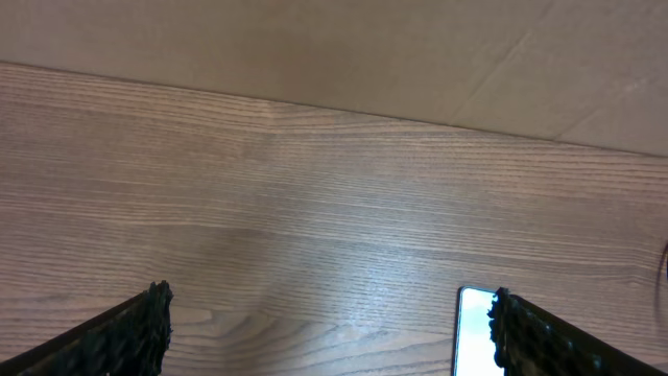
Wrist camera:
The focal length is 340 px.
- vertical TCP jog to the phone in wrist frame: 0.243 m down
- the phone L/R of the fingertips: right
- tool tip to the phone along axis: 0.177 m
